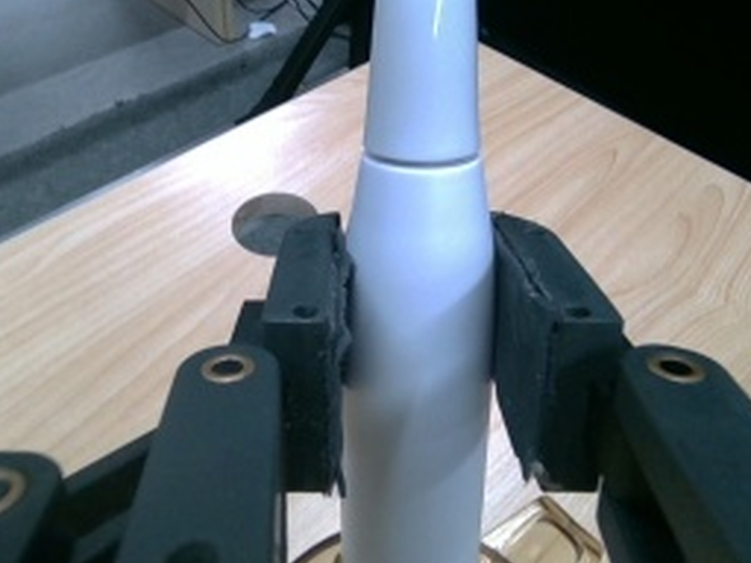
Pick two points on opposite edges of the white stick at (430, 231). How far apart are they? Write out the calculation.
Actual span ≈ 2.1 cm
Edge pixels: (350, 230), (491, 233)
Span in the image = √((491 − 350)² + (233 − 230)²) = 141 px
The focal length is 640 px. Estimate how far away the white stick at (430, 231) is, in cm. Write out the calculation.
Distance from the camera = focal length × actual span / span in the image = 640 × 2.1 / 141 = 9.5 cm
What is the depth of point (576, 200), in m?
0.384
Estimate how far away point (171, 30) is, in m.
1.623
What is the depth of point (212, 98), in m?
1.435
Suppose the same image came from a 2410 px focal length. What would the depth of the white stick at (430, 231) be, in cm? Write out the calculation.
Distance from the camera = focal length × actual span / span in the image = 2410 × 2.1 / 141 = 35.9 cm
